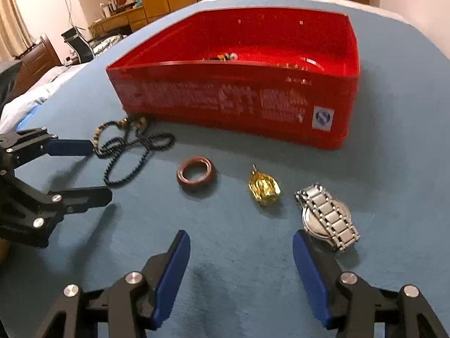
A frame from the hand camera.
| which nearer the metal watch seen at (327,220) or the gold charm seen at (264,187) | metal watch |
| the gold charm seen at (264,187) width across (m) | 0.024 |
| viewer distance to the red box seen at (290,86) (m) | 0.141 |
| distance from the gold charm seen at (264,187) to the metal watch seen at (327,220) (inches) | 1.8 |
